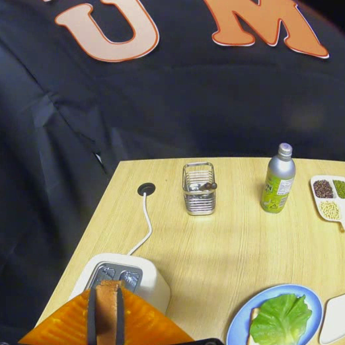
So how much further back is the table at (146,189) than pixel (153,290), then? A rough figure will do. about 0.39 m
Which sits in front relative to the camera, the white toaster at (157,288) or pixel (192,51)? the white toaster at (157,288)
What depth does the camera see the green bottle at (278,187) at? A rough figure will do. about 0.44 m
